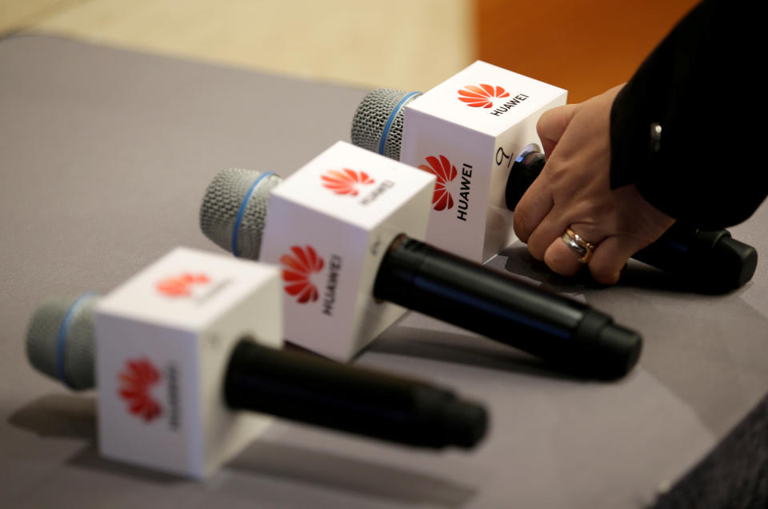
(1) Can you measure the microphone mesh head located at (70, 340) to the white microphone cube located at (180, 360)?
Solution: About 8.1 centimeters.
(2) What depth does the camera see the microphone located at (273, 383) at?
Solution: It's roughly 72.6 centimeters from the lens.
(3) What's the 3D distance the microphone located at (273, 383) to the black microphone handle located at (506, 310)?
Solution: About 15.2 centimeters.
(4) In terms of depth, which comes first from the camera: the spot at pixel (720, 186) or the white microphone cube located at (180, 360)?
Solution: The white microphone cube located at (180, 360) is in front.
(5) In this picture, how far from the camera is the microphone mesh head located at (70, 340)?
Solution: The depth is 75.8 centimeters.
